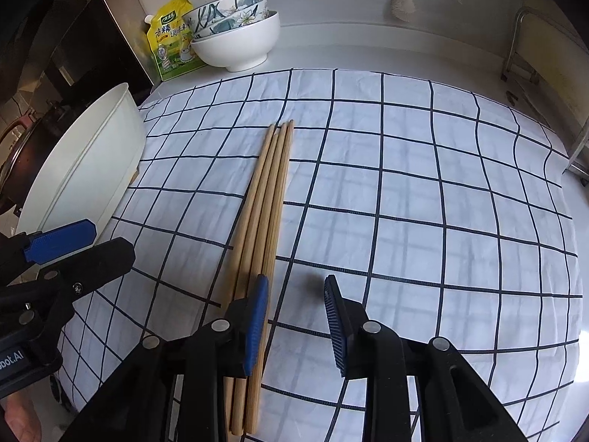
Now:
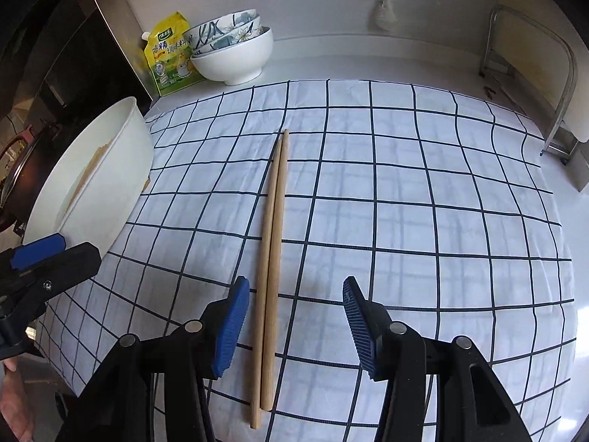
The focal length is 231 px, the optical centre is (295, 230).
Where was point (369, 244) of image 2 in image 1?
[365, 269]
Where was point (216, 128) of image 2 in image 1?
[210, 118]
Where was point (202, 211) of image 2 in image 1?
[184, 212]
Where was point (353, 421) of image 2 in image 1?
out of view
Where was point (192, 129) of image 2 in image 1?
[186, 119]
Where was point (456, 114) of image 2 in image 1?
[477, 119]
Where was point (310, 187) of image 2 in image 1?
[303, 193]
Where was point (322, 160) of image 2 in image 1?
[320, 162]
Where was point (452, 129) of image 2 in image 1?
[472, 136]
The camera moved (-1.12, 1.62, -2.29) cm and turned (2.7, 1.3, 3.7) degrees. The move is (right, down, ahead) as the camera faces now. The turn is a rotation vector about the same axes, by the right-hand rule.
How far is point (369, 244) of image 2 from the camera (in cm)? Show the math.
In image 1: (365, 269)
Lens distortion: small
With the camera's turn undone = (365, 269) rotated by (-2.7, -1.3, -3.7) degrees = (363, 276)
Shift in y = 276 − 244 = 32 px
Pixels from centre = 276 − 230 = 46 px
Depth = (focal length × move down − pixels from centre × move ahead) / shift = (231 × 1.62 − 46 × (-2.29)) / 32 = (374.22 − (-105.34)) / 32 = 479.56 / 32 = 15.0 cm
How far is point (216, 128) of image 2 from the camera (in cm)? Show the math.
In image 1: (210, 118)
Lens distortion: too large to triangulate
Depth ≈ 24.6 cm
